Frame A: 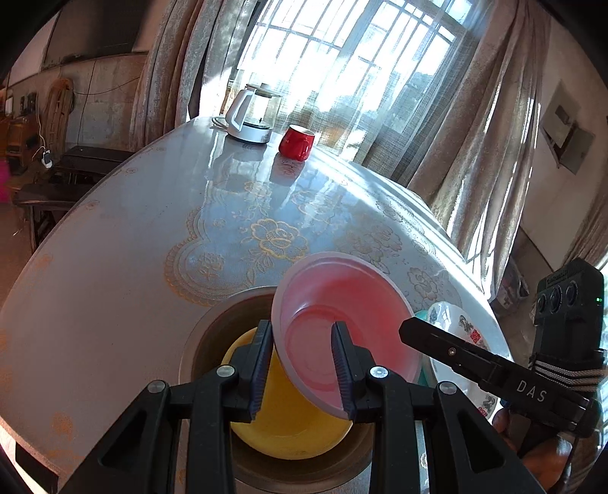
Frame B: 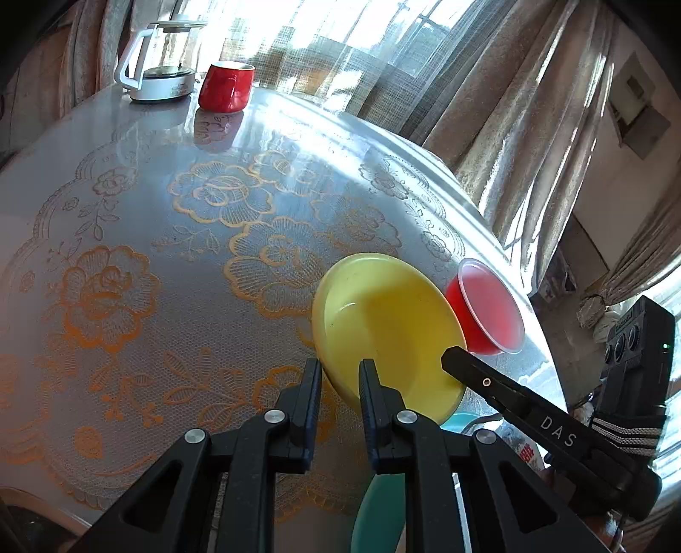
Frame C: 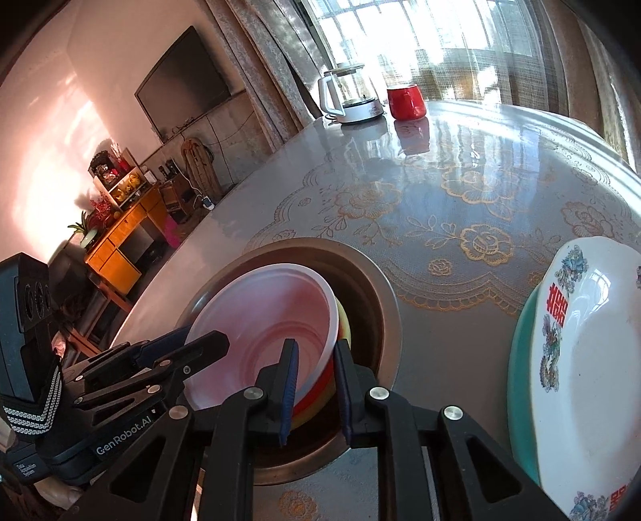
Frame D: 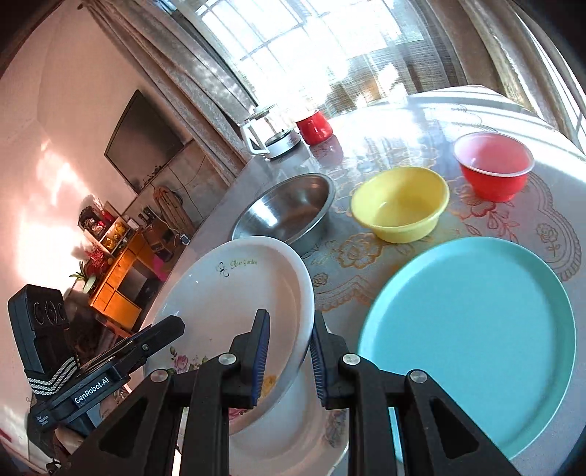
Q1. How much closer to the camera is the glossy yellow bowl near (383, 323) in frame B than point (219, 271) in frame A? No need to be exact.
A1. 7 cm

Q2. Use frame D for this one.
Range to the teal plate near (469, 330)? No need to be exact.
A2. ~13 cm

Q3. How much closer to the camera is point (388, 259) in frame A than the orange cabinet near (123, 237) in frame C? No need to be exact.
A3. 155 cm

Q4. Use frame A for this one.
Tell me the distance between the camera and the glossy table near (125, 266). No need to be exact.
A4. ~21 cm

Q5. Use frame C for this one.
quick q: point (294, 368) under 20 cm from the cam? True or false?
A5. true

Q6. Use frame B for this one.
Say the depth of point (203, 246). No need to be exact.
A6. ~19 cm

